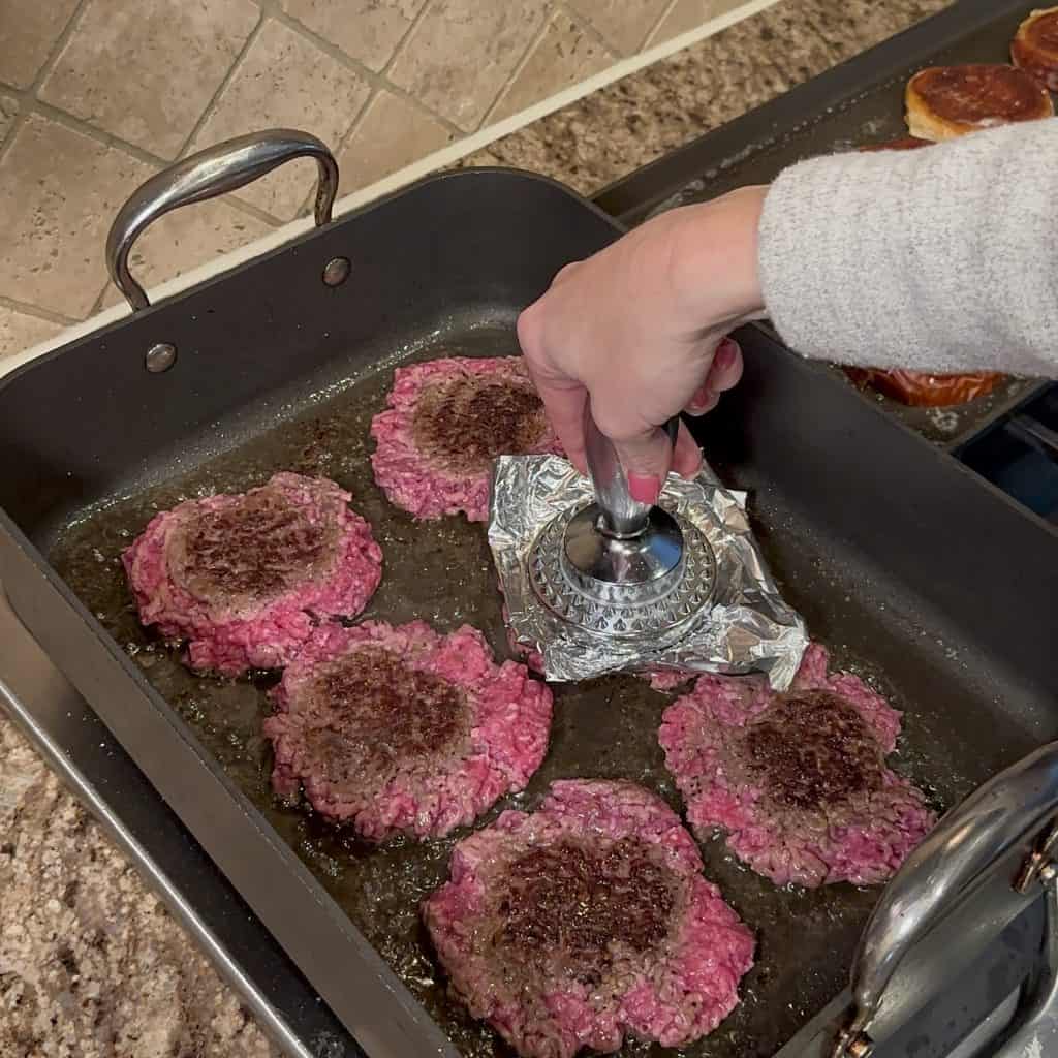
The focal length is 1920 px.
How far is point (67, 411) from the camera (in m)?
0.76
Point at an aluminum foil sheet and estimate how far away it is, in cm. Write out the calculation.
Position in the image: (705, 641)
Edge pixels: (489, 526), (806, 644)
Span in pixels = √((806 − 489)² + (644 − 526)²) = 338 px
True span ≈ 13.6 cm
Depth = focal length × true span / span in pixels = 1920 × 13.6 / 338 = 77.3 cm
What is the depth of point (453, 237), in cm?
84.4
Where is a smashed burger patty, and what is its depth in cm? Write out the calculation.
Position in the image: (405, 727)
Edge pixels: (263, 727), (547, 729)
Span in pixels = √((547 − 263)² + (729 − 727)²) = 284 px
True span ≈ 10.8 cm
Depth = focal length × true span / span in pixels = 1920 × 10.8 / 284 = 73.0 cm
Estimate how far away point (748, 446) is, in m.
0.81
